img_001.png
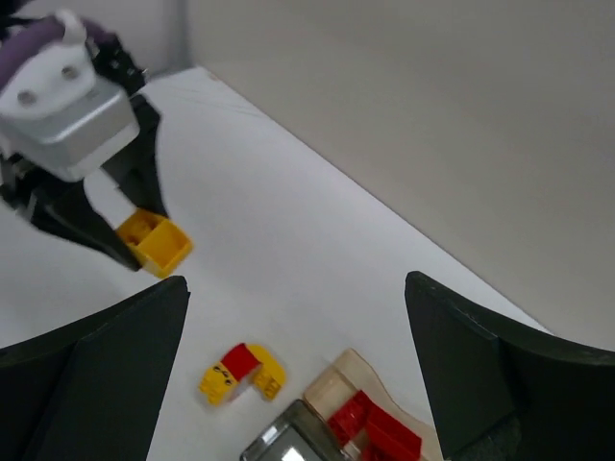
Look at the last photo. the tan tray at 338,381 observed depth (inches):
18.3
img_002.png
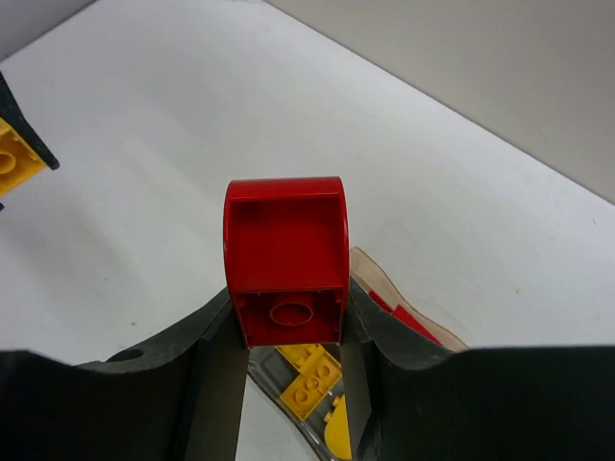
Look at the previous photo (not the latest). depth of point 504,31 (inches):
15.7
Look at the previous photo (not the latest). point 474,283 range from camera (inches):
22.9
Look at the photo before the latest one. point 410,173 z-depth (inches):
23.1
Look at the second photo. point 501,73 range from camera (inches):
17.1
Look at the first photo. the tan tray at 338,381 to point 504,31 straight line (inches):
17.2
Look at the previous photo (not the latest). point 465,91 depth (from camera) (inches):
18.2
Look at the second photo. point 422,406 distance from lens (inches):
1.9
